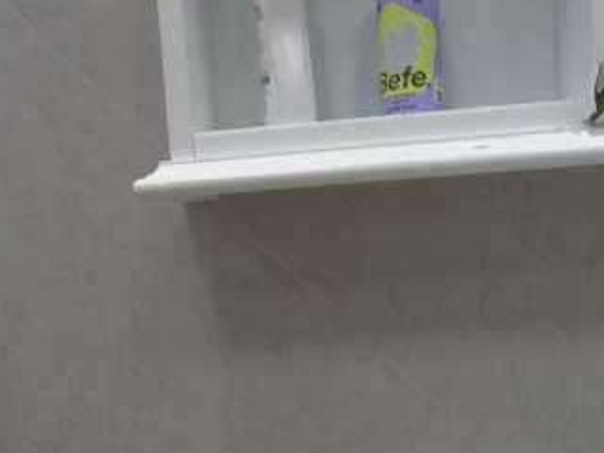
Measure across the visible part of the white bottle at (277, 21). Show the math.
Physical span ~ 3.7 cm
Edges: (256, 24), (307, 19)
Span in pixels = sqrt((307 - 256)**2 + (24 - 19)**2) = 51 px
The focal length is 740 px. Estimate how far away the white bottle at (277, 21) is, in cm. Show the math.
Distance from the camera = focal length * physical span / span in pixels = 740 * 3.7 / 51 = 53.7 cm
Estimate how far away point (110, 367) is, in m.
0.648
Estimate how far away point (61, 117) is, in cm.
62.4
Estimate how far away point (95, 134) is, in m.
0.622
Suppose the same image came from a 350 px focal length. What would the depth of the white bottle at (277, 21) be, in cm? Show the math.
Distance from the camera = focal length * physical span / span in pixels = 350 * 3.7 / 51 = 25.4 cm
